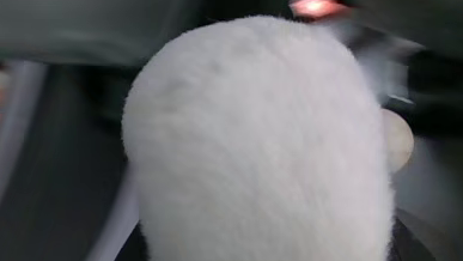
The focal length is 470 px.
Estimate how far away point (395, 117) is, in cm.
9.0
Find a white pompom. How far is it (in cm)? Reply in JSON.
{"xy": [259, 171], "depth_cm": 5.8}
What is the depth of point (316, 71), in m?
0.063
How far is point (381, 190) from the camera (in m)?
0.064
